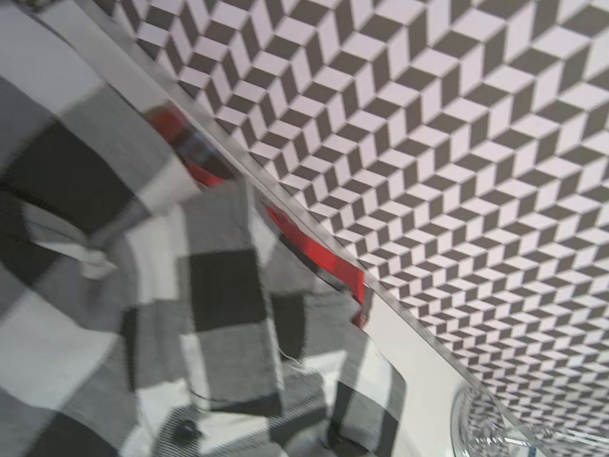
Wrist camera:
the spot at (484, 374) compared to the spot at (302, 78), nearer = the spot at (302, 78)
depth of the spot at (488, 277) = 477 mm
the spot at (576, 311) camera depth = 474 mm
